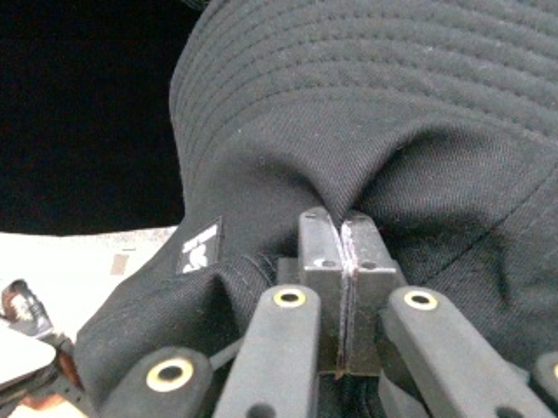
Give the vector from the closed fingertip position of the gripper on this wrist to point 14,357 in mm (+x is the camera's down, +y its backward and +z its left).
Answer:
(85, -129, 178)

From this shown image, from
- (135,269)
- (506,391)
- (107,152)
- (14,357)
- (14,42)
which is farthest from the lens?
(107,152)

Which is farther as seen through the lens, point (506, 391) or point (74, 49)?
point (74, 49)

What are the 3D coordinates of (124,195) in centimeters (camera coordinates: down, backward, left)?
(-4.1, -119.7, 48.0)

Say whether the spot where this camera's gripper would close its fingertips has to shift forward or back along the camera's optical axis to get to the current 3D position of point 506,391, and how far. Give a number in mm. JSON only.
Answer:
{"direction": "back", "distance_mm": 62}

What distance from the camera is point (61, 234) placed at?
126.1 cm

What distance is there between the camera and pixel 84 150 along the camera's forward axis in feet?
3.528

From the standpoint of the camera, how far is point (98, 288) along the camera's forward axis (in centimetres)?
51.3

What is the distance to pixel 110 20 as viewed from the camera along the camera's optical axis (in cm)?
88.0

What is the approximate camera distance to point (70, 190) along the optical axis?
1153 mm

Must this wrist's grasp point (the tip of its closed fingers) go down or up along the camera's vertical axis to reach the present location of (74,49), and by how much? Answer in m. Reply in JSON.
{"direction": "up", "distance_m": 0.386}

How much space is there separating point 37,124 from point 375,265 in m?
1.157

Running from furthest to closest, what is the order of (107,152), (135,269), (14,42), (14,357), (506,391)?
1. (107,152)
2. (14,42)
3. (135,269)
4. (14,357)
5. (506,391)

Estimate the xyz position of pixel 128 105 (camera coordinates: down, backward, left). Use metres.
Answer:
(-0.274, -1.010, 0.396)

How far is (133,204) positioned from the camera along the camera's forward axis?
4.010ft

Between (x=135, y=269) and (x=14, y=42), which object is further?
(x=14, y=42)

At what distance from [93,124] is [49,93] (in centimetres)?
11.9

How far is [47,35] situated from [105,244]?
727 millimetres

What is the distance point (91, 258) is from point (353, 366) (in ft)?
4.641

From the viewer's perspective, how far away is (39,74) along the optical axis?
3.045 feet

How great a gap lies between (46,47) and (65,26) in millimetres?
71

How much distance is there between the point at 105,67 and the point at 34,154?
13.27 inches

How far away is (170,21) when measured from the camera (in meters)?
0.904

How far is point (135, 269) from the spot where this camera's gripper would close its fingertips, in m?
0.491

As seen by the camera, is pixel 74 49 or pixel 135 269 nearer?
pixel 135 269

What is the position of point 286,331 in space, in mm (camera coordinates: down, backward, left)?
(21, -64, -1)

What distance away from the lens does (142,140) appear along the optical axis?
1082 mm
